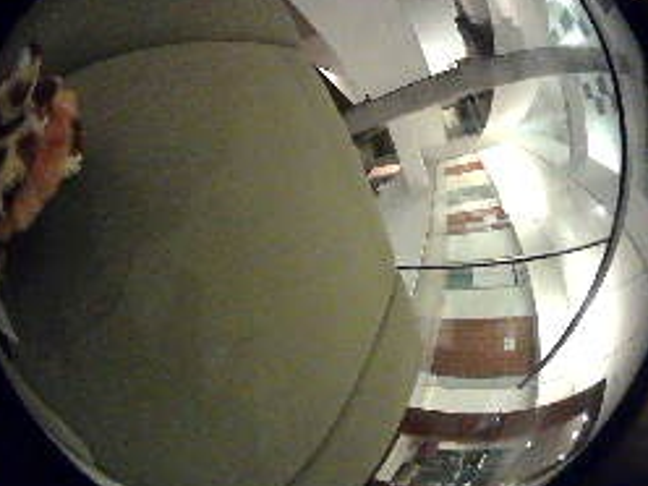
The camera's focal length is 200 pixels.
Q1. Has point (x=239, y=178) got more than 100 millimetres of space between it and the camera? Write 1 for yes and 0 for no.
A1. 1

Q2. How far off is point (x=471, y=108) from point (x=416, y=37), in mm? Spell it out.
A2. three thousand nine hundred twenty-three millimetres

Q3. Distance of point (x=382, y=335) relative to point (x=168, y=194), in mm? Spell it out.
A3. four hundred sixty-four millimetres

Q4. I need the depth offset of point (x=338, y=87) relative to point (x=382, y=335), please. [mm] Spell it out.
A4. three thousand six hundred eighteen millimetres

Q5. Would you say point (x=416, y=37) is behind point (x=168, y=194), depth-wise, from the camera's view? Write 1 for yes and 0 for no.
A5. 1

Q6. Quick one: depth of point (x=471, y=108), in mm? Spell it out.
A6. four thousand four hundred seventy-six millimetres

